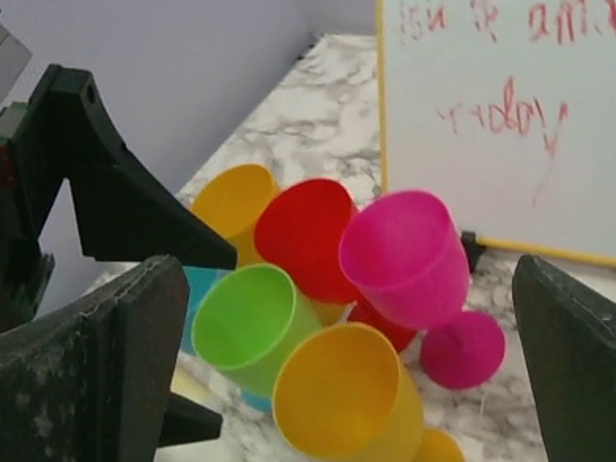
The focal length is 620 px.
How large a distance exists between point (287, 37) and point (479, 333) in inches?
25.19

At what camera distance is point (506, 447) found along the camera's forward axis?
46.7 centimetres

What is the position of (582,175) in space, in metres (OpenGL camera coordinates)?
(0.224, 0.045, -0.483)

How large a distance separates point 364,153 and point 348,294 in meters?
0.29

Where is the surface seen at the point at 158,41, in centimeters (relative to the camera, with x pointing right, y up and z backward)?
(-20.3, 25.9, -85.0)

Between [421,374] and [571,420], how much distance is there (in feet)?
1.47

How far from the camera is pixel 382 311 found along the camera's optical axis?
17.11 inches

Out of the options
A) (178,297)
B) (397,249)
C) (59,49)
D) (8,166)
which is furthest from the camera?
(59,49)

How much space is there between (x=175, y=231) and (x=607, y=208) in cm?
34.9

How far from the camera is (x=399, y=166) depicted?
0.60 meters

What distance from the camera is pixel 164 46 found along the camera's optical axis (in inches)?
33.75

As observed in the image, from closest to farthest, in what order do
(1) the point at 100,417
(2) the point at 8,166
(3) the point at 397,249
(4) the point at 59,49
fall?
(1) the point at 100,417, (2) the point at 8,166, (3) the point at 397,249, (4) the point at 59,49

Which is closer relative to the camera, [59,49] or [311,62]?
[59,49]

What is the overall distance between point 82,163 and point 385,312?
0.766ft

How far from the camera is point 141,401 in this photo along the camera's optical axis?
0.409 feet

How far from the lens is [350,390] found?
42.8cm

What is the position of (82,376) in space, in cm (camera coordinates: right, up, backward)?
(-3.5, -2.2, -10.1)

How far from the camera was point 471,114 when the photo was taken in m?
0.53

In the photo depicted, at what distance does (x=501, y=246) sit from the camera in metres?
0.55

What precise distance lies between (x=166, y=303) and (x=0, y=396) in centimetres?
5.8

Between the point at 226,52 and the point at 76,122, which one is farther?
the point at 226,52

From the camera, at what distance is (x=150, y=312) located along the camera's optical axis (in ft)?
0.42

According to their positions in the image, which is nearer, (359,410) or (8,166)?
(8,166)
